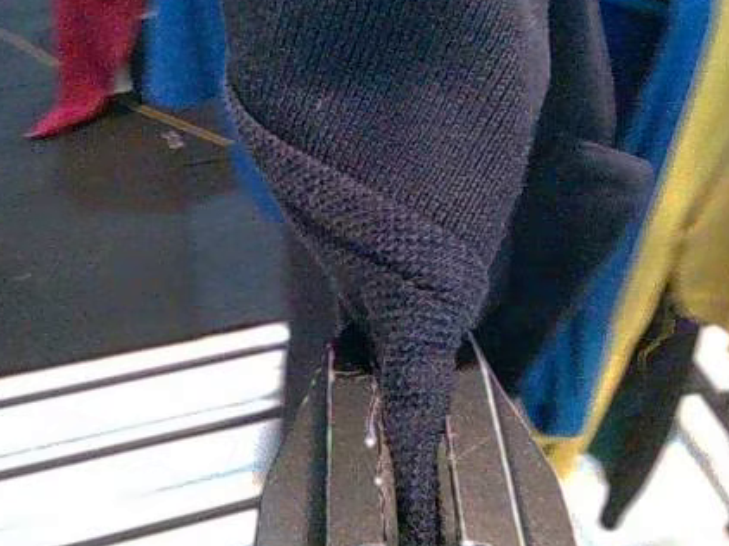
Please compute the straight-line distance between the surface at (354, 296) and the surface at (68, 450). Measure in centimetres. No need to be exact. approximately 96 centimetres
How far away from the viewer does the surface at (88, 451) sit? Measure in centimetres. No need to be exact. approximately 93 centimetres
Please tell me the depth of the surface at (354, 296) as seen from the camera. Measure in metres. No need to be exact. approximately 0.09 metres
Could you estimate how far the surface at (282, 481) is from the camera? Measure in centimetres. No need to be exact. approximately 7 centimetres
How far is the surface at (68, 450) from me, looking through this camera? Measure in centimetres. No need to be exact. approximately 94 centimetres
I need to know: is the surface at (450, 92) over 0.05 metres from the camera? yes
